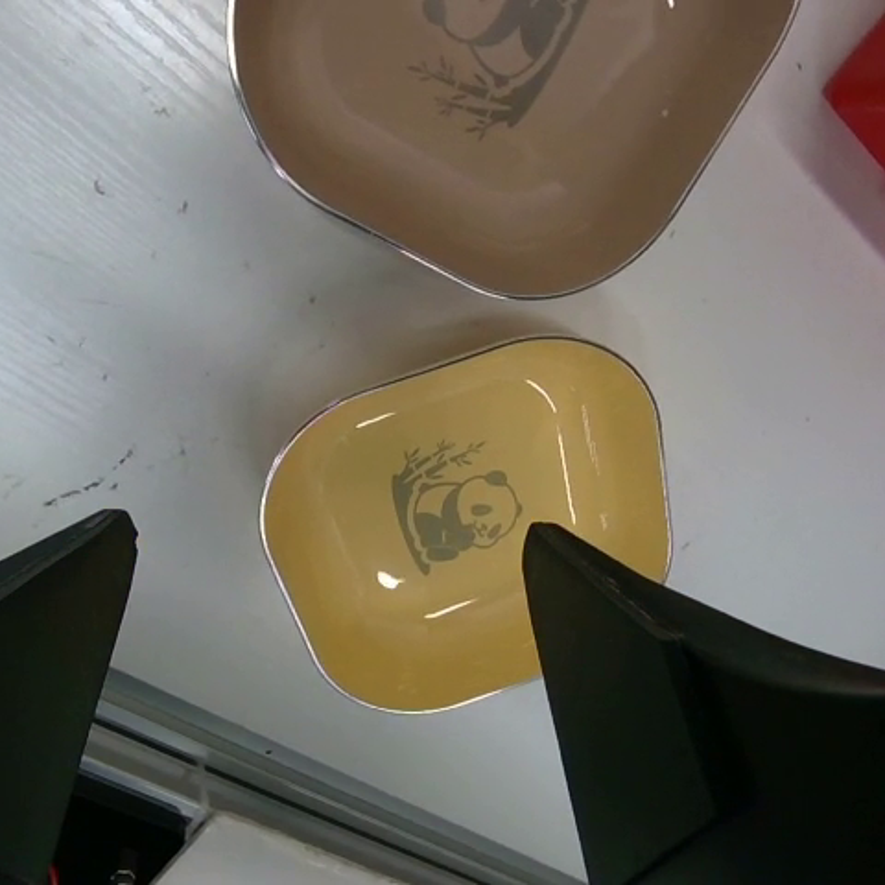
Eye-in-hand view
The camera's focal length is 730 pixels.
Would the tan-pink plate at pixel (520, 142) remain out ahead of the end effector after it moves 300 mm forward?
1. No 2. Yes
1

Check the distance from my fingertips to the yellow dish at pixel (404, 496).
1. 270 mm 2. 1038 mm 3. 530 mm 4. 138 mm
4

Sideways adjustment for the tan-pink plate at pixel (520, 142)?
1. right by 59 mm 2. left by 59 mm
1

